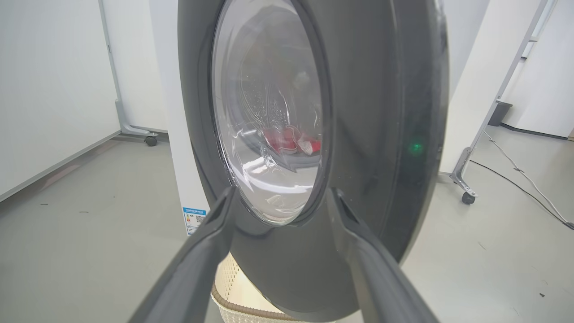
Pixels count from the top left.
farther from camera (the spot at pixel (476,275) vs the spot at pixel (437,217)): the spot at pixel (437,217)
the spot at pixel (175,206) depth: 69.6 cm
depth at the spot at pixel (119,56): 81.6 cm
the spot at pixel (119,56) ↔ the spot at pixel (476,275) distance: 139.9 cm
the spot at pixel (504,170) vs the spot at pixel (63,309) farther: the spot at pixel (504,170)
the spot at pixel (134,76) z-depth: 85.0 cm
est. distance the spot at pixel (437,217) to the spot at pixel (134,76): 128.5 cm
